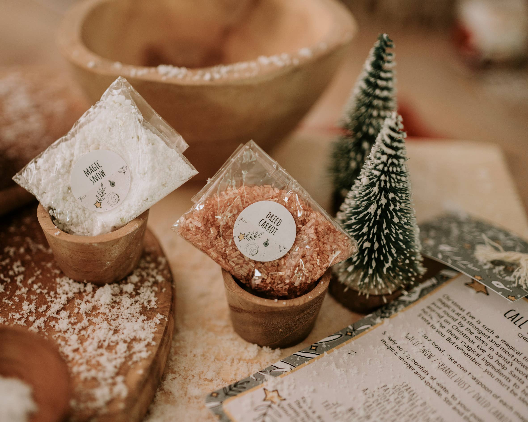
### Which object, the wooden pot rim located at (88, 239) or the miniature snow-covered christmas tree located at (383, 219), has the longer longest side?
miniature snow-covered christmas tree

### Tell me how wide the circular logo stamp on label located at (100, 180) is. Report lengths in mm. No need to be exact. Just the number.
36

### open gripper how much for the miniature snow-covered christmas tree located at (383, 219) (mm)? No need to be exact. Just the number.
44

